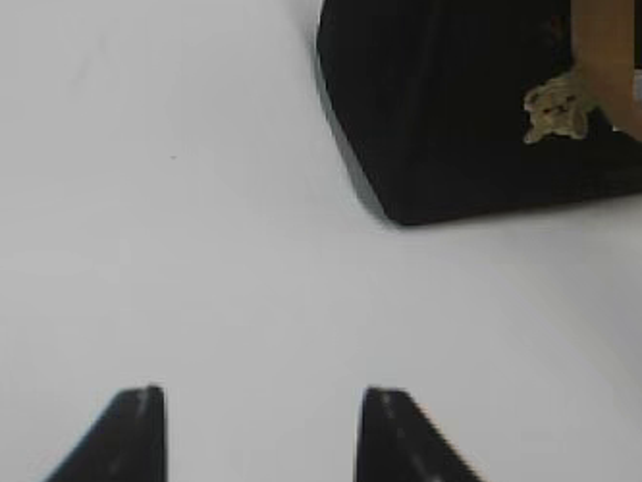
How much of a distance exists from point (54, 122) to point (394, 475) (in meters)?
0.42

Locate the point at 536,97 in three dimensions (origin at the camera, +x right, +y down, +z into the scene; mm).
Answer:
(93, -62, 417)

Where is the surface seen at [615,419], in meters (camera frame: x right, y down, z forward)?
(0.118, 0.071, 0.396)

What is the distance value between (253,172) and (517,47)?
14.5cm

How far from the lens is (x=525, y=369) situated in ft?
1.34

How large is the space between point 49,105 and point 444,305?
23.3cm

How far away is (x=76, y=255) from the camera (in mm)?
431

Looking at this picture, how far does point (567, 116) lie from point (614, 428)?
135 mm

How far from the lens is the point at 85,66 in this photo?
1.688ft

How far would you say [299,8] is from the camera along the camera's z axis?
561 millimetres

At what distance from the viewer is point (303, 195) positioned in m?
0.47

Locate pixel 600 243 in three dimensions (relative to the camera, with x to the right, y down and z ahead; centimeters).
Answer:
(13.0, 0.1, 45.7)

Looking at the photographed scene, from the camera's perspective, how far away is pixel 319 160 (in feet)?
1.58

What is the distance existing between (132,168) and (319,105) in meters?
0.11

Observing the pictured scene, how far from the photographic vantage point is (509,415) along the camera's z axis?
0.39m

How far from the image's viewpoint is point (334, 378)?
399mm

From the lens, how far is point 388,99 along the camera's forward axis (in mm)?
432

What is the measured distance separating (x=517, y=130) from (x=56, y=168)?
0.732 ft
